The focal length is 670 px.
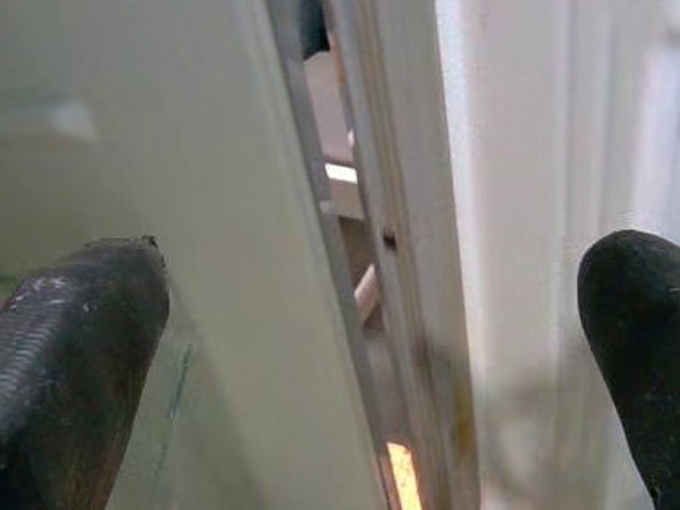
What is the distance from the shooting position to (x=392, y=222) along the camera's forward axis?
0.284 m

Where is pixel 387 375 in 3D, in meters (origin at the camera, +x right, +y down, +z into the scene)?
(0.025, 0.065, 0.357)

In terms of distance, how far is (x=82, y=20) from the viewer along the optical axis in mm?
246

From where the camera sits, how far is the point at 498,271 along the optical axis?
27.4 centimetres

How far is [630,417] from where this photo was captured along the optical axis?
8.8cm

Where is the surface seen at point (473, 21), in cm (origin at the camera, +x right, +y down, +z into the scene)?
(4.3, -7.5, 21.0)

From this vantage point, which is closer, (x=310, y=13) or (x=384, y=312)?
(x=310, y=13)

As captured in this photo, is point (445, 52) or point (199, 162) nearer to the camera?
point (445, 52)

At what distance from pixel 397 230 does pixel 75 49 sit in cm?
15.0

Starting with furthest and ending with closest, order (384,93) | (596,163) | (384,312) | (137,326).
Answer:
(384,312), (384,93), (596,163), (137,326)

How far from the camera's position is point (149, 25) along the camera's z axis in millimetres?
243

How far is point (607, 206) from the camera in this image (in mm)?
200

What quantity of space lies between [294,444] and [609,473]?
188mm

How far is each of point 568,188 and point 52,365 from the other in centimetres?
18.0

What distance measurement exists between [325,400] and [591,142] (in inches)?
8.83

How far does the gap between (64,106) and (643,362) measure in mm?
257

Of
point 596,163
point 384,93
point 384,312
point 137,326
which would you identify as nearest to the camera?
point 137,326

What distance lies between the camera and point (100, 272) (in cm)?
8.1

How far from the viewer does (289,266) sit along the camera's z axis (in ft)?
1.015

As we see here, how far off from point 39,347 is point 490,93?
186 mm

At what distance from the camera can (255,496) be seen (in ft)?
1.449

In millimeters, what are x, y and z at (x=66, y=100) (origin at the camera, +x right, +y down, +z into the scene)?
(-115, -65, 272)

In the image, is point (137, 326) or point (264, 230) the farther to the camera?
point (264, 230)
